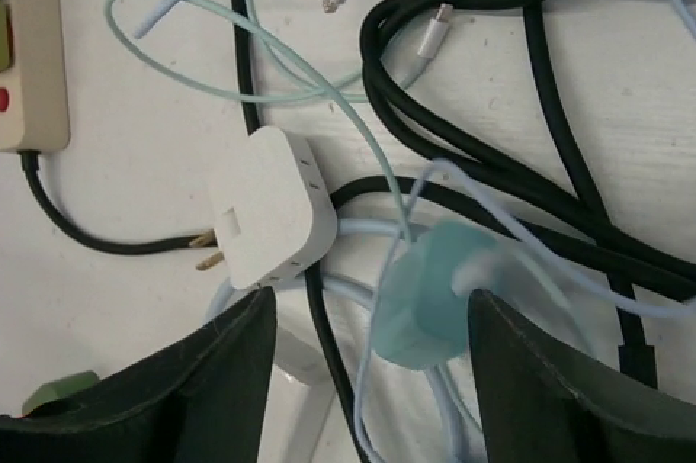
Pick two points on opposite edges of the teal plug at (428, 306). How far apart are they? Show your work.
Actual size ≈ 5.5 cm
Edge pixels: (397, 363), (472, 228)
Size in pixels = sqrt((472 - 397)^2 + (363 - 228)^2) = 154 px
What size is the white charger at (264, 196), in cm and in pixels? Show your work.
Actual size ≈ 6.3 cm
Edge pixels: (245, 144), (294, 276)
Size in pixels = sqrt((294 - 245)^2 + (276 - 144)^2) = 141 px
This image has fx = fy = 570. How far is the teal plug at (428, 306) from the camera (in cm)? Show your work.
Depth = focal length * actual size / size in pixels = 570 * 5.5 / 154 = 20.4 cm
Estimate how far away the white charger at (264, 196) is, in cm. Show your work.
Depth = focal length * actual size / size in pixels = 570 * 6.3 / 141 = 25.5 cm
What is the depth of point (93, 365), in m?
0.362
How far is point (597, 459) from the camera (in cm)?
6.5
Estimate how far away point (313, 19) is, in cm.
26.3
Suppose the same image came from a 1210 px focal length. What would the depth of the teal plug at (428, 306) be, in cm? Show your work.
Depth = focal length * actual size / size in pixels = 1210 * 5.5 / 154 = 43.2 cm
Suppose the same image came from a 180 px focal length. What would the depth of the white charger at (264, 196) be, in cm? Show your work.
Depth = focal length * actual size / size in pixels = 180 * 6.3 / 141 = 8.0 cm
